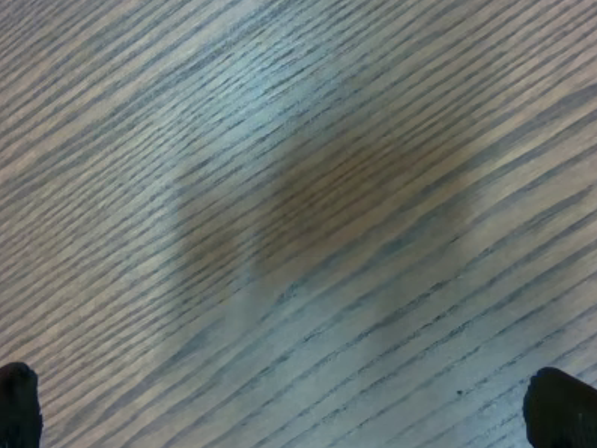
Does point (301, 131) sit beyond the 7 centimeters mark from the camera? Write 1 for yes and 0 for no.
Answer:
1
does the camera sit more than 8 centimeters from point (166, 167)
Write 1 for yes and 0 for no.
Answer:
1
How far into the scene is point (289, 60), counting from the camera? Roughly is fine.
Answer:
That's 17 centimeters.
